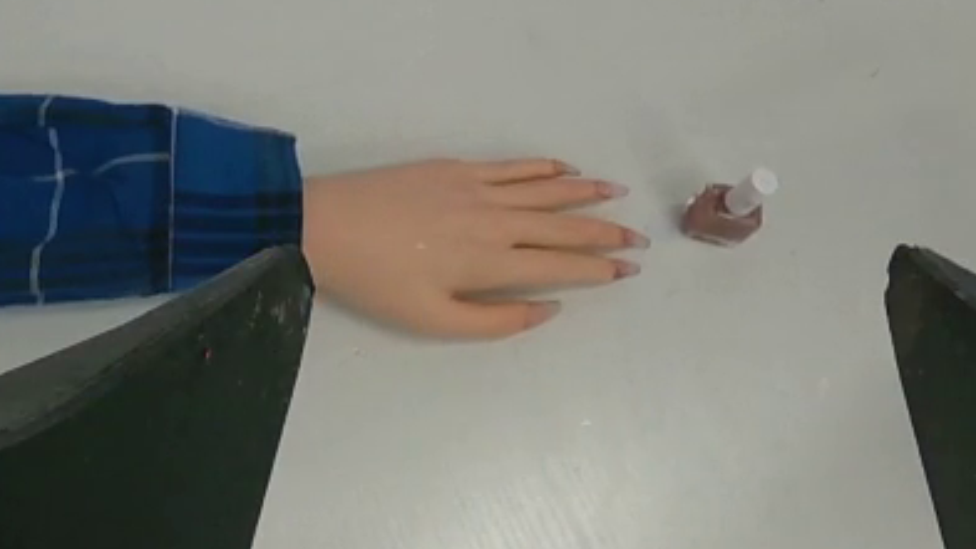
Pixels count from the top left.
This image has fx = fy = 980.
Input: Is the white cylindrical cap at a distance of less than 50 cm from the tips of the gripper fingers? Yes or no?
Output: yes
